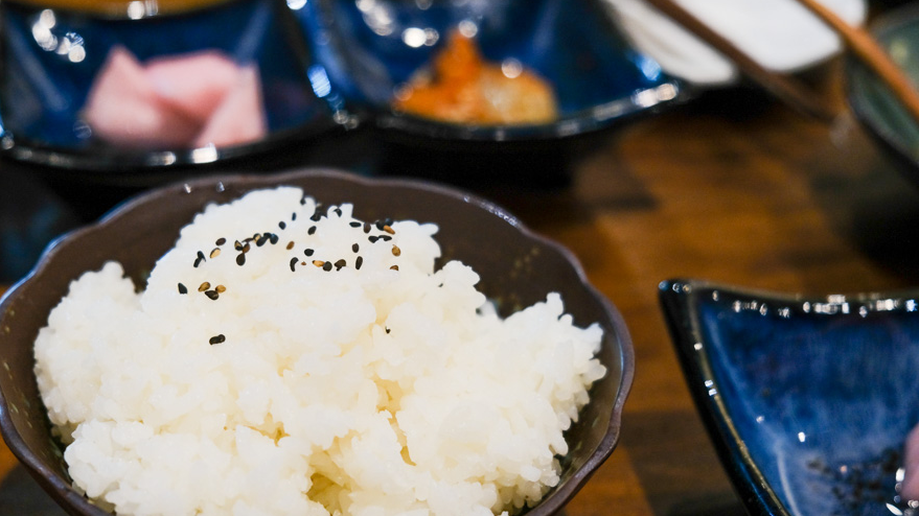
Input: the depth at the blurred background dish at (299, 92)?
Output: 31.1 cm
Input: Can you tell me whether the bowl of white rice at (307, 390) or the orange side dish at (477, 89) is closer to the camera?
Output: The bowl of white rice
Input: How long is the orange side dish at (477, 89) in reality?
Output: 4.6 cm
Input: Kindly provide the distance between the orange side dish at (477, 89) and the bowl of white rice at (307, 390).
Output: 17.0 cm
